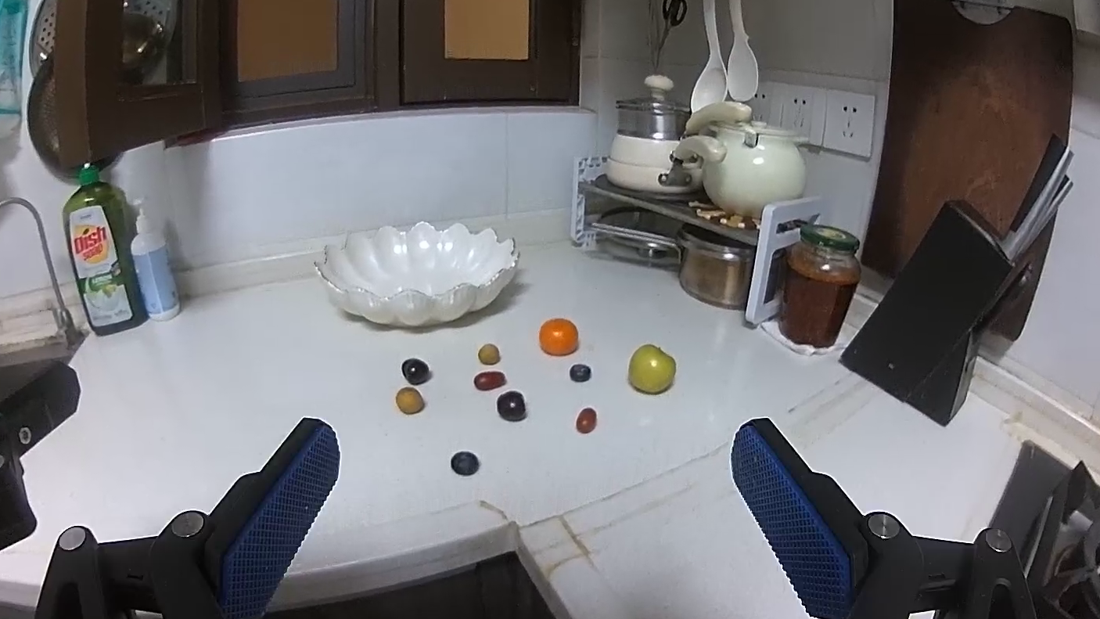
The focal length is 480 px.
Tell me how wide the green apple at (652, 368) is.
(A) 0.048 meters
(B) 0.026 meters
A
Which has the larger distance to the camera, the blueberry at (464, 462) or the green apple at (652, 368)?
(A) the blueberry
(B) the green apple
B
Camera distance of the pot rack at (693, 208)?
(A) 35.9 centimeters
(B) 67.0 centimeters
B
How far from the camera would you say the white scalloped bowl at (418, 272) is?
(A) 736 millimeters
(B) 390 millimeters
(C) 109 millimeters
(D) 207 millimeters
A
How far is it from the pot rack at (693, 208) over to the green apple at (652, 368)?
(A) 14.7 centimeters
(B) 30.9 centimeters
B
